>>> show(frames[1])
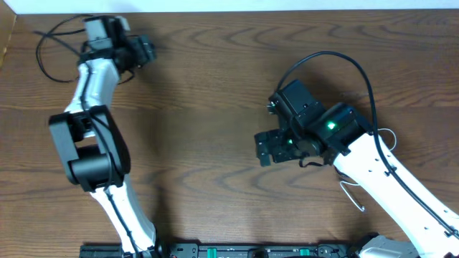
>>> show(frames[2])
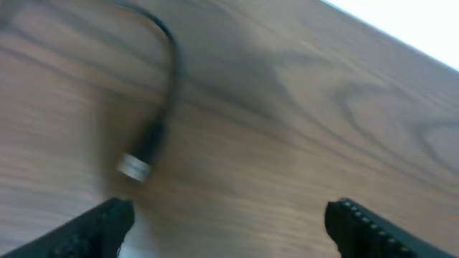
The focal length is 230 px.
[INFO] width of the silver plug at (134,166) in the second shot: 1.3 cm
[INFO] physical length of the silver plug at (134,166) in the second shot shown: 1.9 cm
